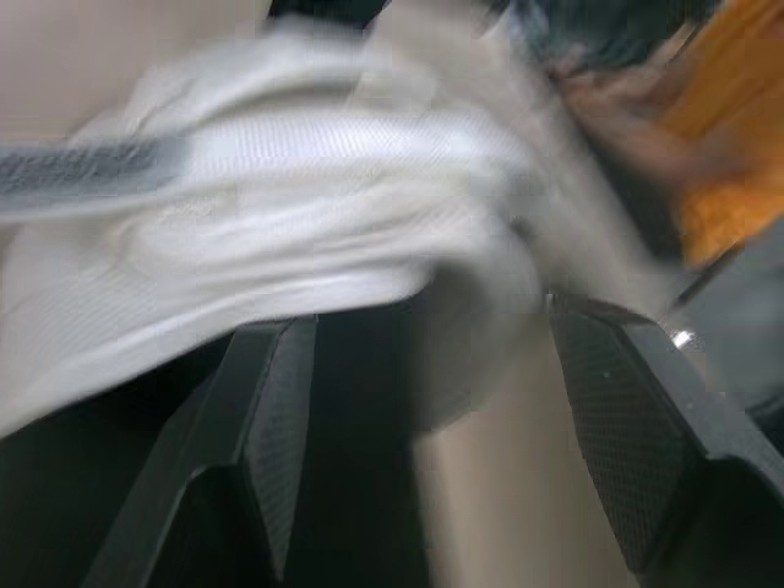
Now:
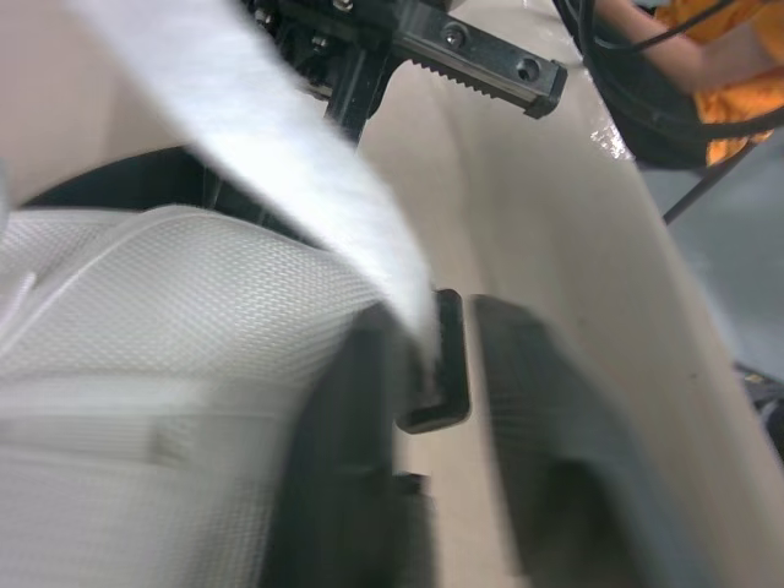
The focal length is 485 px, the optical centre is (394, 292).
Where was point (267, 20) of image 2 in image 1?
out of view
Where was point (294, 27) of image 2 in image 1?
out of view
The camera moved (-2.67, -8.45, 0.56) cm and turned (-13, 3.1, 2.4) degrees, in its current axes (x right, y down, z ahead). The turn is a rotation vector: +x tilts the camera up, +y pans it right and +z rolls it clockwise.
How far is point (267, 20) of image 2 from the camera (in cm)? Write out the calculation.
Same point in image 1: out of view, so can't triangulate
Depth by eye ≈ 11.2 cm
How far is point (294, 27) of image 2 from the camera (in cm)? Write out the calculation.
Same point in image 1: out of view, so can't triangulate
Depth by eye ≈ 11.4 cm
